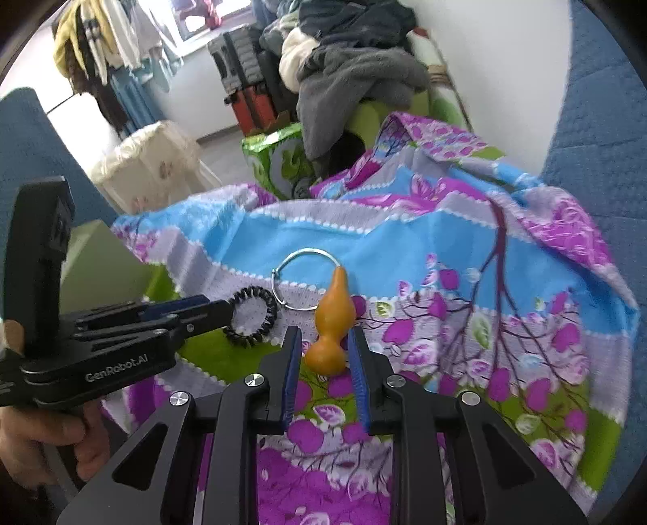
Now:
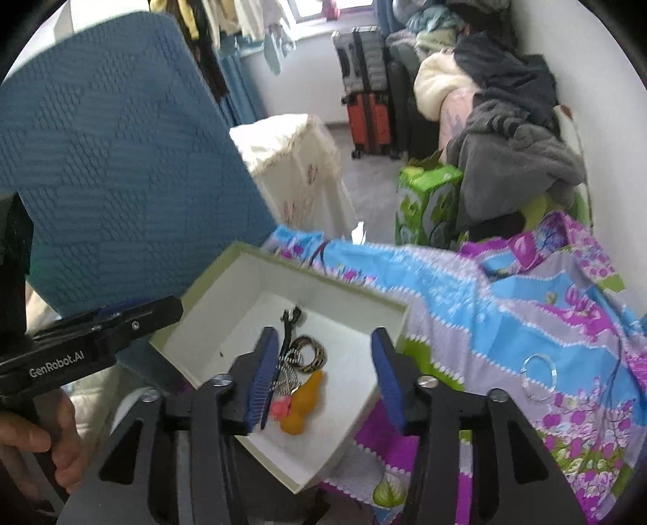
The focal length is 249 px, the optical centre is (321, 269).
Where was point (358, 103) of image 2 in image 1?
[240, 100]
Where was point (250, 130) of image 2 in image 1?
[114, 149]
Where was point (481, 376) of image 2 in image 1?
[211, 288]
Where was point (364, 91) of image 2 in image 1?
[242, 87]
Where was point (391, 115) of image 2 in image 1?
[272, 101]
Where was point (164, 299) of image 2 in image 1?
moved
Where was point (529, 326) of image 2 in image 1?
[295, 222]
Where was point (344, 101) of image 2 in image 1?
[227, 101]
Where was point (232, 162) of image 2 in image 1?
[75, 175]
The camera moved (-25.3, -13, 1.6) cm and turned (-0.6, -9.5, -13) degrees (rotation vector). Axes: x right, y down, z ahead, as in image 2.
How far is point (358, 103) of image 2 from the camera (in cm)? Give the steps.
Same point in image 1: (240, 100)
Lens distortion: too large to triangulate
Estimated depth ≈ 116.9 cm
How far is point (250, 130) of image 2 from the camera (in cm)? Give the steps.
Same point in image 1: (114, 149)
Lens distortion: too large to triangulate
Estimated depth ≈ 55.5 cm
